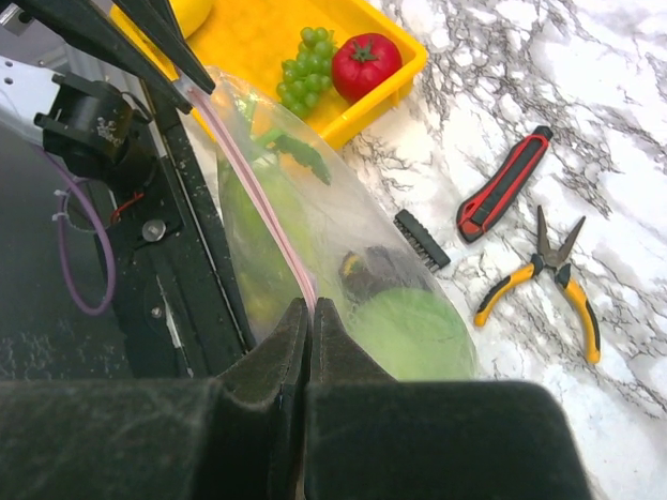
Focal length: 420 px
The spot at 446,183 lies at roughly 47.5 centimeters from the camera.
Along the camera's viewing axis, the spot at 170,372 is 45.4 centimeters out.
Seen from the camera, the spot at 91,224 lies at a depth of 52.6 centimeters.
Measured in 3D, the distance from the spot at 91,224 to the spot at 38,322 is 13.2 centimeters.
The distance of the spot at 170,372 from the spot at 575,138 is about 51.8 centimeters.
The camera's distance to the spot at 38,322 is greater than its distance to the spot at 493,307 by 8.3 centimeters.
Seen from the camera, the spot at 575,138 lies at a depth of 46.9 centimeters.
From where the picture was taken, the spot at 549,329 is about 41.0 centimeters away.
